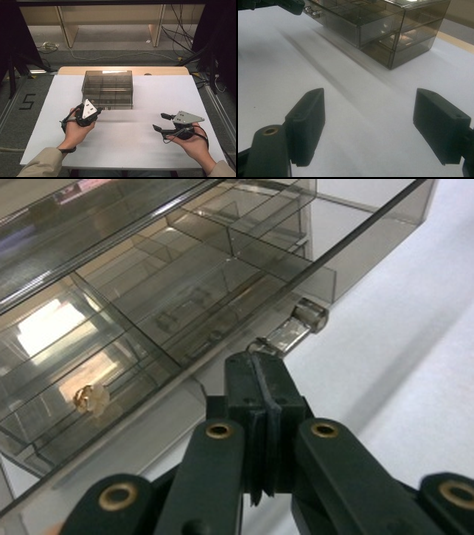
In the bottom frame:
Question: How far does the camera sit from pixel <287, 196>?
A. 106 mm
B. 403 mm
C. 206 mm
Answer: C

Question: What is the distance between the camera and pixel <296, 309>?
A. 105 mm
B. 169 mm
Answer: A

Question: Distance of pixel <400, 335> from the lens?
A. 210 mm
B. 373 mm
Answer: A

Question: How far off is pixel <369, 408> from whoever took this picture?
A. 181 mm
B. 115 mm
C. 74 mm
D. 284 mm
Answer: A

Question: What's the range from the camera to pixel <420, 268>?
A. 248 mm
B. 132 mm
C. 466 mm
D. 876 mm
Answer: A

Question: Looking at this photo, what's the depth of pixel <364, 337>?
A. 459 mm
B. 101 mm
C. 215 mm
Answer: C

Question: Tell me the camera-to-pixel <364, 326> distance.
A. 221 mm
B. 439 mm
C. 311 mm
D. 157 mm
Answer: A

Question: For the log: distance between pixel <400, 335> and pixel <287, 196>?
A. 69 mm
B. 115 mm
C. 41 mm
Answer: B

